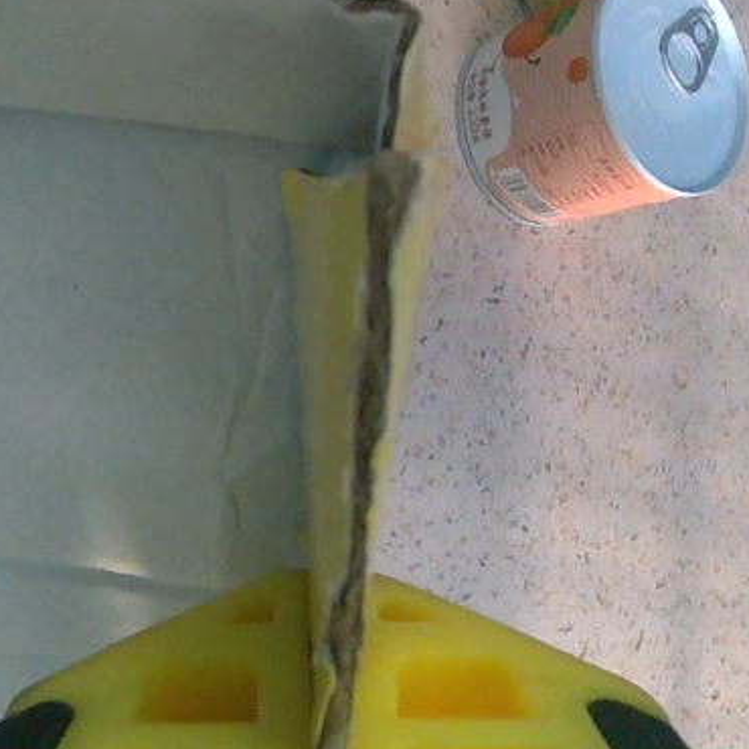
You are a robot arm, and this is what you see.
Does a 4 cm opening suffice to grasp the can @ [608, 106] across its width?
no
how long the can @ [608, 106] is (cm)?
9.8 cm
For this image, determine the depth of the can @ [608, 106]. (Unit: cm)
22.8 cm
